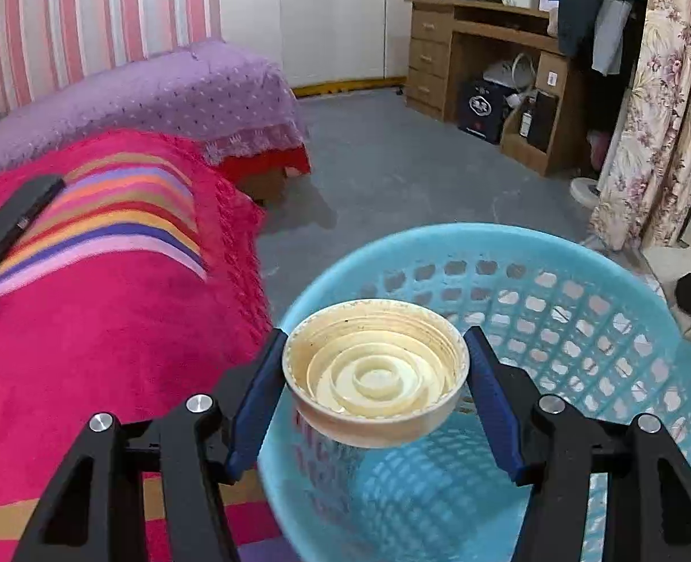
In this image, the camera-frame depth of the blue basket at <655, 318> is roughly 16 centimeters.
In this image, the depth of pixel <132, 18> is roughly 173 centimeters.
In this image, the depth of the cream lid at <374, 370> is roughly 11 centimeters.
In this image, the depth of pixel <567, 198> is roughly 120 centimeters.
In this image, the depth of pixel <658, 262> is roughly 13 centimeters.
